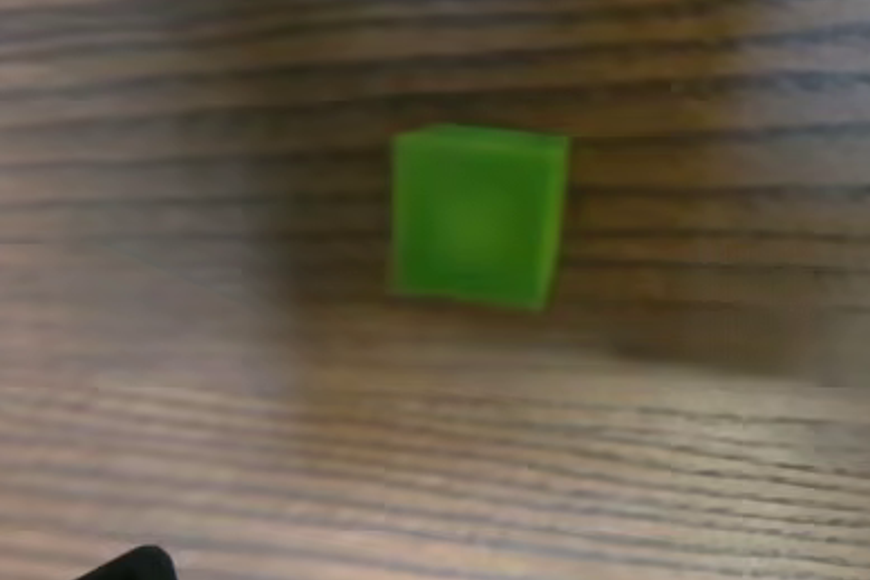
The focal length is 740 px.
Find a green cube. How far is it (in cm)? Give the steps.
Location: (479, 178)
Opposite edges: (394, 205), (559, 224)
Apparent span = sqrt((559 - 394)^2 + (224 - 205)^2) = 166 px
Actual span ≈ 2.8 cm
Depth = focal length * actual span / apparent span = 740 * 2.8 / 166 = 12.5 cm
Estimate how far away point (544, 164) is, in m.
0.116
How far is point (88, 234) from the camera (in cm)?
15.7
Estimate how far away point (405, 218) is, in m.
0.123
